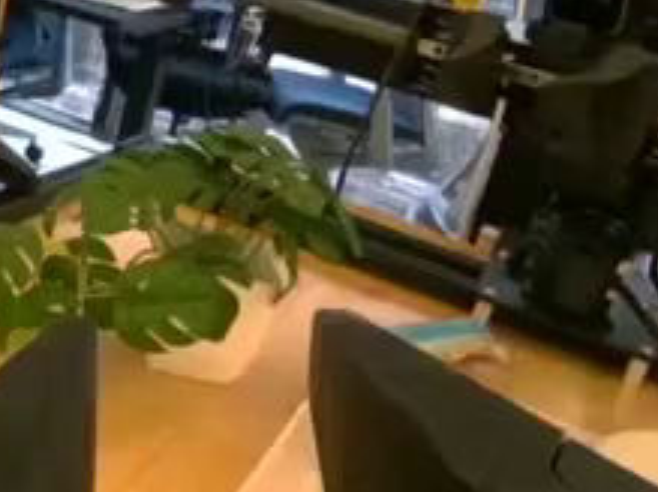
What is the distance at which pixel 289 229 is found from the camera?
0.514m

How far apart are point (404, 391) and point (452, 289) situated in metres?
0.705

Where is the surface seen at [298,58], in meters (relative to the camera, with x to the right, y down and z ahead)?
(-0.037, -0.217, 1.140)

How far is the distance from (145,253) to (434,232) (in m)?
0.435

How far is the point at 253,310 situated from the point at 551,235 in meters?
0.328

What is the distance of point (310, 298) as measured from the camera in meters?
0.717

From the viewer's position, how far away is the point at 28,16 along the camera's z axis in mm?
2383

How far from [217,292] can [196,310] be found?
21 millimetres

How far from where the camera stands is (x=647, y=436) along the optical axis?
0.657 meters

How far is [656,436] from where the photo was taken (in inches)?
26.03

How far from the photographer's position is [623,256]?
762 millimetres

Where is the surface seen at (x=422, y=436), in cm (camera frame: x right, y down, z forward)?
(0.7, 1.5, 8.0)

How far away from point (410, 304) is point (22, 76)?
2.389m

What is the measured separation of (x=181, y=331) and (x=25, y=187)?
0.262 meters

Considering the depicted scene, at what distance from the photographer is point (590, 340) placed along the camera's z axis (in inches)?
30.12

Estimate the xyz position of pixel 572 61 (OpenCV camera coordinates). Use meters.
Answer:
(0.138, -0.110, 0.617)

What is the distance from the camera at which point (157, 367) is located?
21.26 inches

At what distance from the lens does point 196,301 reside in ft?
1.553
